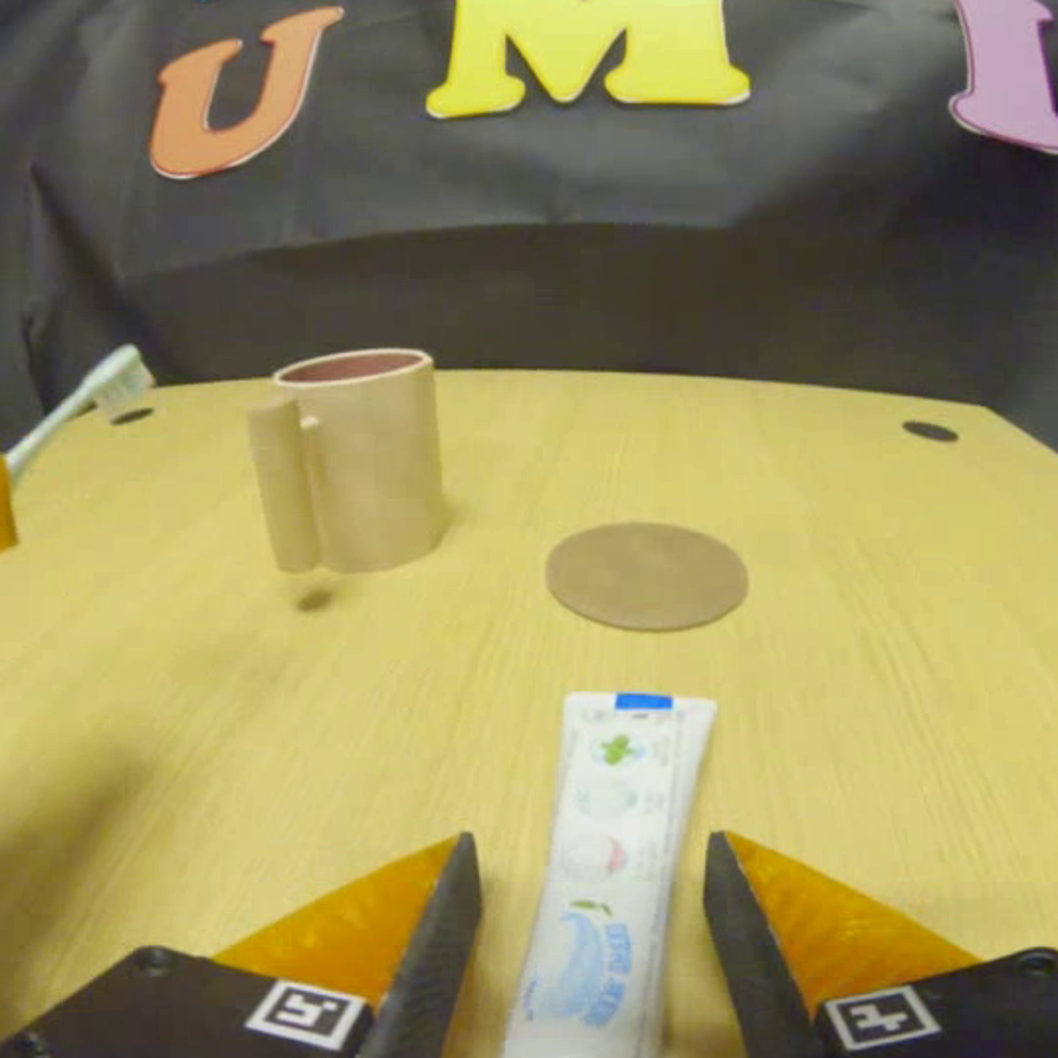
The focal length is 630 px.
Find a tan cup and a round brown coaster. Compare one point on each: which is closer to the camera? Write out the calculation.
Tan cup: pixel (339, 432), depth: about 23.0 cm
Round brown coaster: pixel (640, 575), depth: about 27.6 cm
Compare the depths: 23.0 < 27.6
Closer to the camera: tan cup
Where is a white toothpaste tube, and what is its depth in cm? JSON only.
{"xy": [587, 1011], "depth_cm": 10.2}
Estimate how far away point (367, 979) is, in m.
0.077
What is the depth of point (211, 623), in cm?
23.8
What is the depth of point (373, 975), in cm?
7.8
